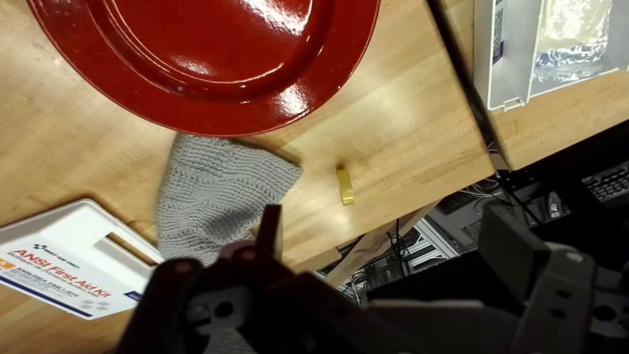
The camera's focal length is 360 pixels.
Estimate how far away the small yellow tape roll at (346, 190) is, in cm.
44.0
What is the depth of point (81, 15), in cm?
27.3
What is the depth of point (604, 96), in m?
0.42
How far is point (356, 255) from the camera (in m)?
2.11
